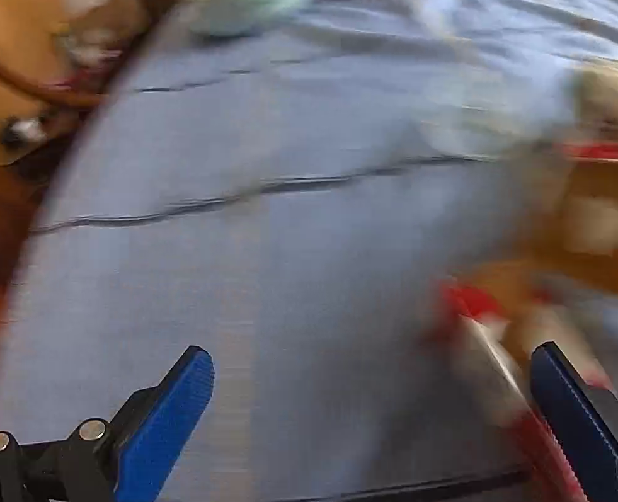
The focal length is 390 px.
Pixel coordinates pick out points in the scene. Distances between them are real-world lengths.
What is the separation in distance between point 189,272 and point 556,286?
0.584ft

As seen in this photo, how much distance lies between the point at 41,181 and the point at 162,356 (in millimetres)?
1696

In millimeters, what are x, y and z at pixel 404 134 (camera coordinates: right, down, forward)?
(56, -70, 219)

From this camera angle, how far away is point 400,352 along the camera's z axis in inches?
5.80

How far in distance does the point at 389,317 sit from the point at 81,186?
0.862 ft

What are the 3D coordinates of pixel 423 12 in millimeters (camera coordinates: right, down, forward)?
(104, -235, 317)

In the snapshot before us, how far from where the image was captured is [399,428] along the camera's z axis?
130 mm

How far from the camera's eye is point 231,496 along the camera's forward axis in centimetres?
12.7

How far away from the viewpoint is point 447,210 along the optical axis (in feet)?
0.590

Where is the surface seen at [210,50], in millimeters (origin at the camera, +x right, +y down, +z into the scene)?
(-112, -211, 368)

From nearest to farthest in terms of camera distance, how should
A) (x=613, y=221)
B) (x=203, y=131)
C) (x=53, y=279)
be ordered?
(x=613, y=221)
(x=53, y=279)
(x=203, y=131)

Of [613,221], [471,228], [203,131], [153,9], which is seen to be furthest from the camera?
[153,9]

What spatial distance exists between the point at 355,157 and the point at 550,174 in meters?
0.110

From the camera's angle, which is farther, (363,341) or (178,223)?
(178,223)

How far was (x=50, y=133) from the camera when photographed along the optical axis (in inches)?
52.34

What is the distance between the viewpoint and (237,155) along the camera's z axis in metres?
0.246

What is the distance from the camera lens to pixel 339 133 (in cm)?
23.4

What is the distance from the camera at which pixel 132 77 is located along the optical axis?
379 mm

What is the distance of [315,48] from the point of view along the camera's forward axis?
31.3 centimetres

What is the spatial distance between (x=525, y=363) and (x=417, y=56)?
24.7 cm

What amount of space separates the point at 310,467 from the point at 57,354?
161 mm

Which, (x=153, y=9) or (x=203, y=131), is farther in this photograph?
(x=153, y=9)

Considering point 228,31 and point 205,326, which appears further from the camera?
point 228,31
